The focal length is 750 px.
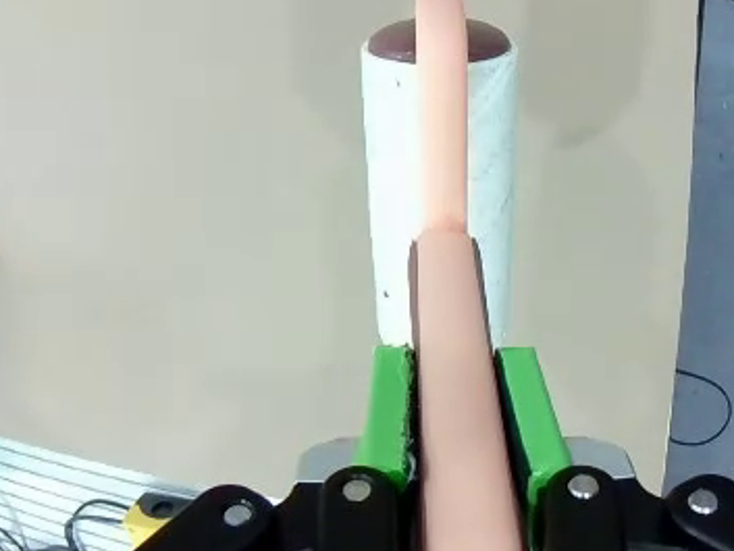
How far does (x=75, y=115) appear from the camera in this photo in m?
0.409

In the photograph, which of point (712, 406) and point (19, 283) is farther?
point (712, 406)

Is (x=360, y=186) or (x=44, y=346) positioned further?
(x=44, y=346)

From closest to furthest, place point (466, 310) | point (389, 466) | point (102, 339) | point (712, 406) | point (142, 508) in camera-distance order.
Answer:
point (389, 466)
point (466, 310)
point (102, 339)
point (142, 508)
point (712, 406)

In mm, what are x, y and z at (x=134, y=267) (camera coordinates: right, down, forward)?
(-143, -3, 448)

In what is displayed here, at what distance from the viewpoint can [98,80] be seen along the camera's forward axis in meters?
0.393

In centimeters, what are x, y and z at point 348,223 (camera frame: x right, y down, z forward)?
(-1.0, -2.6, 38.7)

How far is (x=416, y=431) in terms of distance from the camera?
0.434 ft

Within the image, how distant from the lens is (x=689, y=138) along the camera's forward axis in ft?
1.026

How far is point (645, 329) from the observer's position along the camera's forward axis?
1.200 ft

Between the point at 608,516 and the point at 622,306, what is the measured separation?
11.10 inches

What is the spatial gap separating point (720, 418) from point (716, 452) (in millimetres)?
94

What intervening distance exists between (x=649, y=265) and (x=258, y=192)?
0.666 feet

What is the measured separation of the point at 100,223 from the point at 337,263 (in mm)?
154

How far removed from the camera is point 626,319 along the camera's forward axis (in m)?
0.366

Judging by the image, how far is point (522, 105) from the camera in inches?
12.97

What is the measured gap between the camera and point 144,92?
1.270 ft

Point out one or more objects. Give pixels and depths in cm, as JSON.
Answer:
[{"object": "table", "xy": [119, 11], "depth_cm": 36.9}, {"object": "roller", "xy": [431, 167], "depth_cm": 17.9}]
